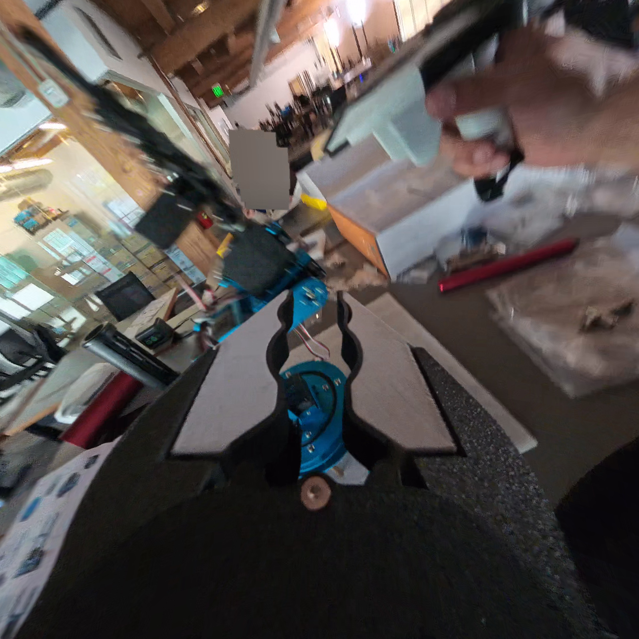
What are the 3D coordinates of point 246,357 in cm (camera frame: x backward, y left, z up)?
(-8.9, 2.4, -1.3)

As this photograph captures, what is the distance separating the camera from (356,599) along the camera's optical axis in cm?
4.0

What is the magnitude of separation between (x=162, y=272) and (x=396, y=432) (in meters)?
4.914

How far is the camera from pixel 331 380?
293 millimetres

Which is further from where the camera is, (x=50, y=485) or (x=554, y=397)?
(x=50, y=485)

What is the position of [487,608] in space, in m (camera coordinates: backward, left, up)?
(-0.039, -0.024, -0.042)

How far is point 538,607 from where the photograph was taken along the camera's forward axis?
3.9cm

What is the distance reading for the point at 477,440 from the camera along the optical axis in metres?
0.065

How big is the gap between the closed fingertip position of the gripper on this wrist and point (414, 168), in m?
0.577

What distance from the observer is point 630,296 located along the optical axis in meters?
0.280

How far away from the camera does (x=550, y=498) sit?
21.0cm

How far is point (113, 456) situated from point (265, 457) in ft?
0.114

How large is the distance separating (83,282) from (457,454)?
211.99 inches

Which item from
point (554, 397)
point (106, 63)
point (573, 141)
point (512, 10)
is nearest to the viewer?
point (512, 10)

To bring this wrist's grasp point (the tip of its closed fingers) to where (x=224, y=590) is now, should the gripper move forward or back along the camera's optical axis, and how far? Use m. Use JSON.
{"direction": "back", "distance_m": 0.112}

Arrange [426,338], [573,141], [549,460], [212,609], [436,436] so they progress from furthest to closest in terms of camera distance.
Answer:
[426,338] → [549,460] → [573,141] → [436,436] → [212,609]

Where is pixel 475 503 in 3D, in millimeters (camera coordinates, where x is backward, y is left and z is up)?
(-54, -31, -37)

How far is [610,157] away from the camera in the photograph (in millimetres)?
183

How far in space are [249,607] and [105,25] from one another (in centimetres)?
618.7

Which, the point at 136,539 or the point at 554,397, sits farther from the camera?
the point at 554,397

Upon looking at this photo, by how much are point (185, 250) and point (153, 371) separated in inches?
95.58

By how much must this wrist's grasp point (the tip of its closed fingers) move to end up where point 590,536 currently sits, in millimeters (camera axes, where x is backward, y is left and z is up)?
(-35, -190, -167)

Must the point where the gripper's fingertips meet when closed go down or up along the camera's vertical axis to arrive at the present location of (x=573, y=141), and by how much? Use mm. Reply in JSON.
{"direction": "up", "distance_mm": 110}

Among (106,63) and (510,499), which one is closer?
(510,499)

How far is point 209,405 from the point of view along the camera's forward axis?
0.073m

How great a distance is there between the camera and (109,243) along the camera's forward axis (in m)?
3.848

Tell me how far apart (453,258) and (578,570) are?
0.354 m
